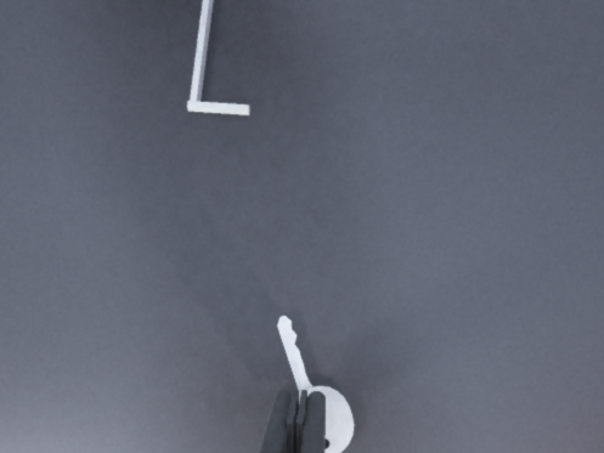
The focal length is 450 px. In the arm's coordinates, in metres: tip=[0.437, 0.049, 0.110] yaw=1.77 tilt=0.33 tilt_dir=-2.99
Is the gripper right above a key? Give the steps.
Key: pixel (334, 397)
Where the gripper would land: (301, 410)
Offset right in the image ≈ 0.013 m
Offset up in the image ≈ 0.004 m
Image right, in the arm's axes = (cos(yaw), sin(yaw)) = (cos(1.77), sin(1.77)) = (-0.198, 0.980)
Image up, in the arm's axes = (-sin(yaw), cos(yaw)) = (-0.980, -0.198)
Move = offset right × image right + offset up × image up = 0.013 × (-0.198, 0.980) + 0.004 × (-0.980, -0.198) = (-0.006, 0.012) m
Target = tip + move = (0.437, 0.049) + (-0.006, 0.012) = (0.431, 0.061) m
Distance to move = √((-0.006)² + 0.012²) = 0.013 m
Lined up (within 0.02 m)? 0.013 < 0.02, so yes
